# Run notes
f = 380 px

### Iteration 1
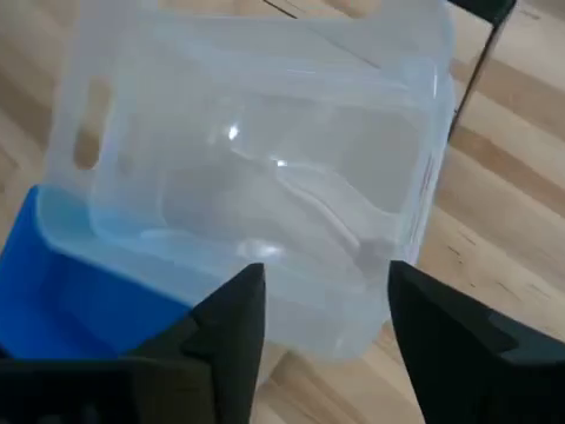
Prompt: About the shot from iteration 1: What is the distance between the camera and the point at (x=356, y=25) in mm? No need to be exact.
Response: Approx. 290 mm.

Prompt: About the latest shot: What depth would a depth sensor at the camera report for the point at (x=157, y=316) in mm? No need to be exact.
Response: Approx. 319 mm.


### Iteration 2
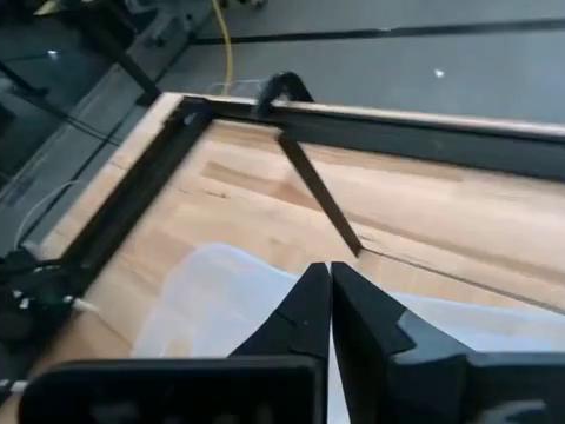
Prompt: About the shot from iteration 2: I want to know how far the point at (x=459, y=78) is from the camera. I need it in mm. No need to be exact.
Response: Approx. 1630 mm.


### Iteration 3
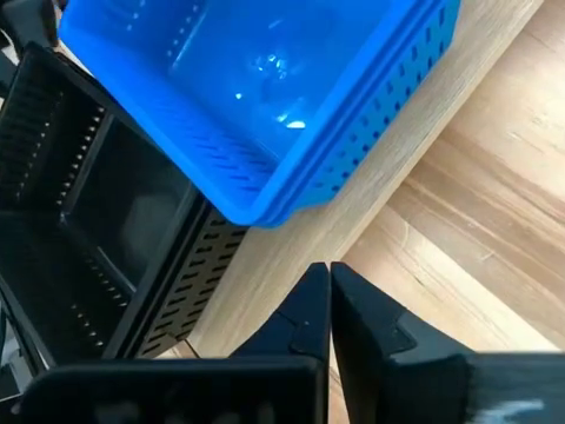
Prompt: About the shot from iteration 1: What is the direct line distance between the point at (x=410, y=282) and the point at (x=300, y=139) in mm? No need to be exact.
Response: Approx. 232 mm.

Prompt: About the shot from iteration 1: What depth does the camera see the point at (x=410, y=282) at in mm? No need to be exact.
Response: Approx. 89 mm.

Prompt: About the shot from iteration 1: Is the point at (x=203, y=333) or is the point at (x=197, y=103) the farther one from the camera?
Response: The point at (x=197, y=103).

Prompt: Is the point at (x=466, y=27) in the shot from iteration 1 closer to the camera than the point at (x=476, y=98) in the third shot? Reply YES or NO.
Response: NO.

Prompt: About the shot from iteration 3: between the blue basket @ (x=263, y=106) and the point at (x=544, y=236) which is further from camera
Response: The blue basket @ (x=263, y=106).

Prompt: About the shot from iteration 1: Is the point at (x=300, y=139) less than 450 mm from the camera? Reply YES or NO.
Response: YES.

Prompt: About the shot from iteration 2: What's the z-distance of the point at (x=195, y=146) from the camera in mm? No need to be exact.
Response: Approx. 567 mm.

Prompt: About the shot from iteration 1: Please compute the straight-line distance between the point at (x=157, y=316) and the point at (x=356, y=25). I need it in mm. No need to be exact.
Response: Approx. 281 mm.

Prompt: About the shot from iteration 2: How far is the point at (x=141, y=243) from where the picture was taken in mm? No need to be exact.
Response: Approx. 504 mm.

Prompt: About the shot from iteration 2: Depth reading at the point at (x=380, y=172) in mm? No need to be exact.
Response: Approx. 384 mm.

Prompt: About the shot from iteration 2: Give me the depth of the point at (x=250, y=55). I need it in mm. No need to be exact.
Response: Approx. 2594 mm.

